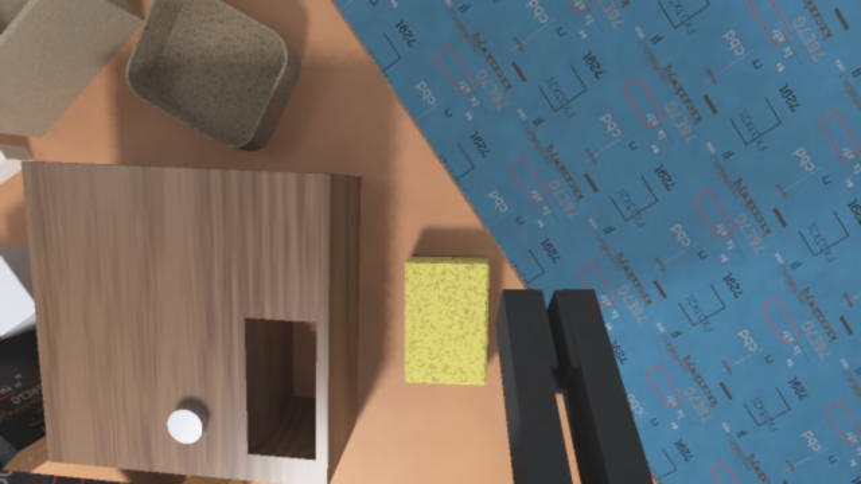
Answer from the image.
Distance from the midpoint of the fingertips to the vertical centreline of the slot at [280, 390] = 7 inches
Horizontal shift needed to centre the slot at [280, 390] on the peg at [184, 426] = 3 inches
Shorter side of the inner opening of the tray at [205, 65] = 4 inches
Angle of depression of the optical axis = 81 degrees
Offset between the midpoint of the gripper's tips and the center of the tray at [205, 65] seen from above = 10 inches
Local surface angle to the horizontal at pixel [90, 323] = 0 degrees
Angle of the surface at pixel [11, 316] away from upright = 89 degrees
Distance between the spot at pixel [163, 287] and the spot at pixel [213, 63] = 7 inches
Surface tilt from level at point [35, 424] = 90 degrees
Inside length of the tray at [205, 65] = 4 inches
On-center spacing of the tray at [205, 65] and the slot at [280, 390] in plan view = 9 inches
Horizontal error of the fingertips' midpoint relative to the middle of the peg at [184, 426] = 10 inches
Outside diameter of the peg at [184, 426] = 1 inch
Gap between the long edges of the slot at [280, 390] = 2 inches
